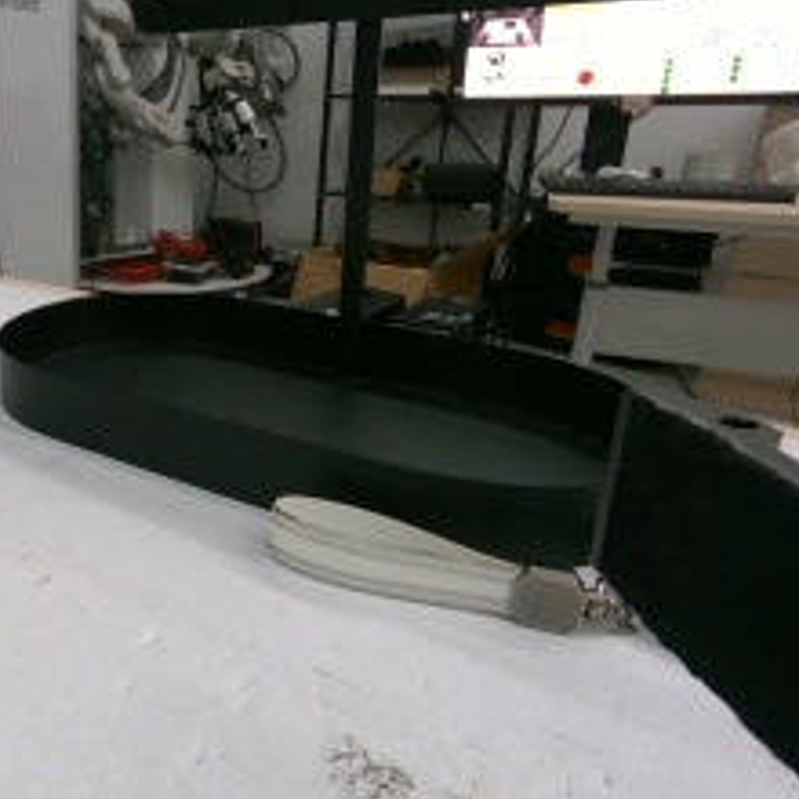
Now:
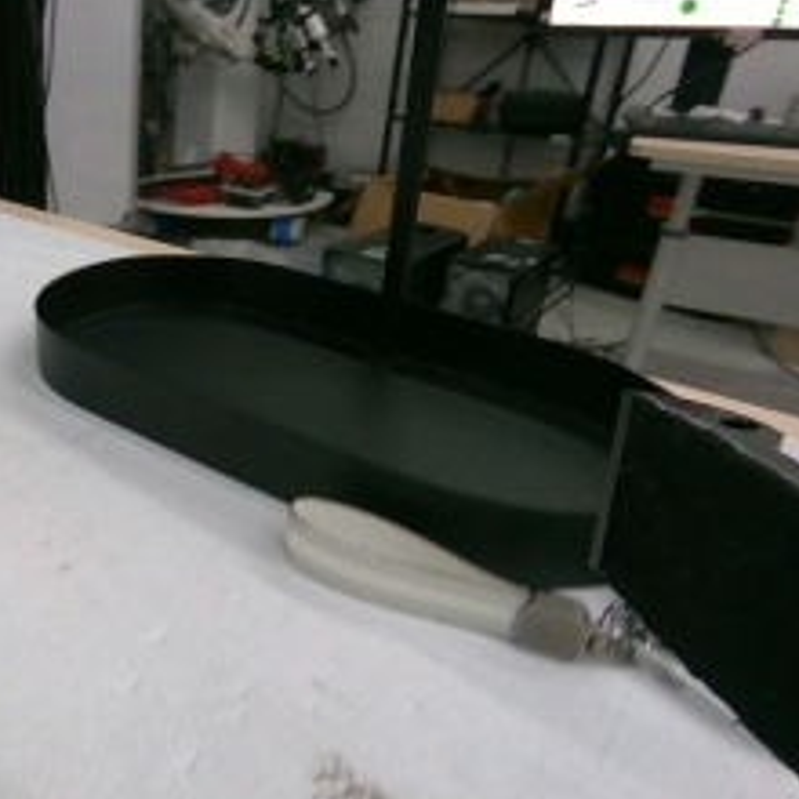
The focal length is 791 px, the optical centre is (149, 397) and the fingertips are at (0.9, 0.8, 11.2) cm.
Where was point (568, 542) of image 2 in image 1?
[554, 515]
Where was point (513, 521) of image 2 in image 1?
[497, 501]
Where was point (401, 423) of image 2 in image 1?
[372, 428]
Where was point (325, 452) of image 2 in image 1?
[304, 450]
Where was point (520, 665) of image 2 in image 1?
[521, 639]
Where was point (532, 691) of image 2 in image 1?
[536, 662]
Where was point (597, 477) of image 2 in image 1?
[568, 468]
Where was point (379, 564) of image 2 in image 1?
[369, 550]
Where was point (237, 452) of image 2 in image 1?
[214, 465]
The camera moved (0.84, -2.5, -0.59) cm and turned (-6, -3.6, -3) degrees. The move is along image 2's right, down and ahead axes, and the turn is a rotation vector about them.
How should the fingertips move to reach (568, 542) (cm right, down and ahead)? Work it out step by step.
Match in image 1: (554, 515)
Lens distortion: small
With the camera's turn undone = (554, 515) rotated by (6, 3.6, 3) degrees = (609, 457)
Shift in y = 457 - 542 = -85 px
Pixels from centre = 457 - 397 = 60 px
Depth = (focal length · move down - pixels from centre · move ahead) / shift = (791 · (-2.5) - 60 · (-0.59)) / (-85) = (-1977.5 - (-35.4)) / (-85) = -1942.1 / (-85) = 22.8 cm
Right of the camera = (x - centre x) · depth / focal length = (568 - 149) · 22.8 / 791 = 12.1 cm
Down from the camera = (y - centre y) · depth / focal length = (542 - 397) · 22.8 / 791 = 4.2 cm
From the fingertips = (right, down, depth) - fingertips = (12.1, 4.2, 22.8) - (0.9, 0.8, 11.2) = (11.2, 3.4, 11.6) cm
Would the fingertips close on that exact spot? no
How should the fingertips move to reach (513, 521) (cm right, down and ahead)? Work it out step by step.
Match in image 1: (497, 501)
Lens distortion: small
With the camera's turn undone = (497, 501) rotated by (6, 3.6, 3) degrees = (550, 439)
Shift in y = 439 - 521 = -82 px
Pixels from centre = 439 - 397 = 42 px
Depth = (focal length · move down - pixels from centre · move ahead) / shift = (791 · (-2.5) - 42 · (-0.59)) / (-82) = (-1977.5 - (-24.78)) / (-82) = -1952.72 / (-82) = 23.8 cm
Right of the camera = (x - centre x) · depth / focal length = (513 - 149) · 23.8 / 791 = 11.0 cm
Down from the camera = (y - centre y) · depth / focal length = (521 - 397) · 23.8 / 791 = 3.7 cm
From the fingertips = (right, down, depth) - fingertips = (11.0, 3.7, 23.8) - (0.9, 0.8, 11.2) = (10.1, 2.9, 12.6) cm
Would the fingertips close on that exact spot? no
